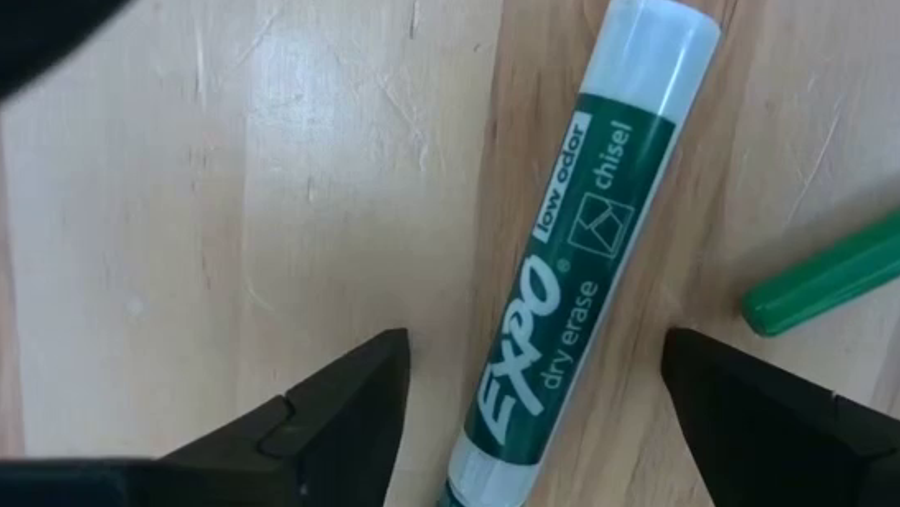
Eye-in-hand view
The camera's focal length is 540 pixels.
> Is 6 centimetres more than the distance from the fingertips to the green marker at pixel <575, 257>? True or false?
True
